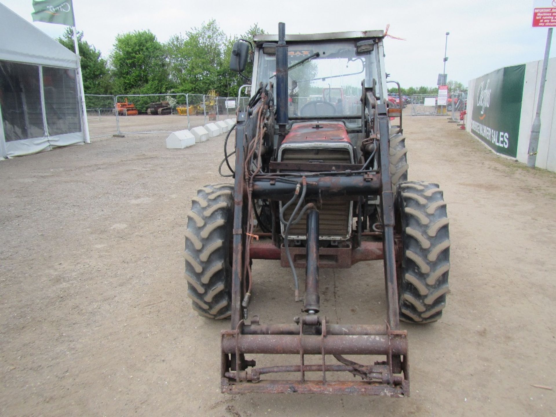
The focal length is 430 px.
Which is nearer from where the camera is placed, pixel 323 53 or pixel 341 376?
pixel 341 376

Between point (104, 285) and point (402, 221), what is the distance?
313 cm

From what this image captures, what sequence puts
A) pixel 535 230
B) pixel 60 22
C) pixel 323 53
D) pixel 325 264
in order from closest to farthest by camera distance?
pixel 325 264 < pixel 323 53 < pixel 535 230 < pixel 60 22

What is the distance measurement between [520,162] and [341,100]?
841 centimetres

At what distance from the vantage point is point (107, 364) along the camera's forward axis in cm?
327

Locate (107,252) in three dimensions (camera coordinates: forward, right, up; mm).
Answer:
(5512, -2168, -552)

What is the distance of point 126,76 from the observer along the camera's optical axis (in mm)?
47531

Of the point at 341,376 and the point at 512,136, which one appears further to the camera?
the point at 512,136

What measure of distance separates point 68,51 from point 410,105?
116 feet

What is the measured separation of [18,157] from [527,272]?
13.7 metres

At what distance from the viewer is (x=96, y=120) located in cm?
2873

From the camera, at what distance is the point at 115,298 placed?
4.32 metres

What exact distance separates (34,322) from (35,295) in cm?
57

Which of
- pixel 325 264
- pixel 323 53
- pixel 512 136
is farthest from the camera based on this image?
pixel 512 136

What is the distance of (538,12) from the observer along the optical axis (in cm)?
969

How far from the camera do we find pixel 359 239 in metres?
3.66

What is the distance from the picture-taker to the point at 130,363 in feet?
10.7

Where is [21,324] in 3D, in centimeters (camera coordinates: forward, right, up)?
(387, -228, -103)

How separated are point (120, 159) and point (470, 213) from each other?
1006 cm

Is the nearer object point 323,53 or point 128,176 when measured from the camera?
point 323,53

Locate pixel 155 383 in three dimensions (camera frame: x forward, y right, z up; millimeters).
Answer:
(3037, -853, -1223)

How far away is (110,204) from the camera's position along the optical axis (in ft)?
25.5

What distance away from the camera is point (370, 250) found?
3625 millimetres
